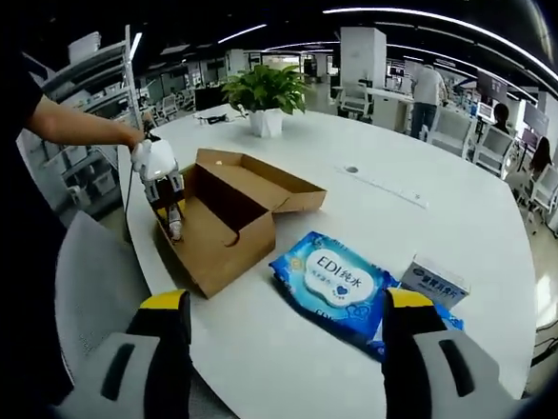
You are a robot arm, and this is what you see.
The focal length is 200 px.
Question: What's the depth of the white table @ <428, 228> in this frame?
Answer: 366 millimeters.

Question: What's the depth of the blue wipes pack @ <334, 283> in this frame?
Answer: 265 millimeters.

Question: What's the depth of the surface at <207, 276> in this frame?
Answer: 265 millimeters.

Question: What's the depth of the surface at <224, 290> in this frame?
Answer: 305 millimeters.

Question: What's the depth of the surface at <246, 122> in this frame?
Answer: 1092 millimeters.

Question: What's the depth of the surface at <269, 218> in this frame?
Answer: 314 millimeters.

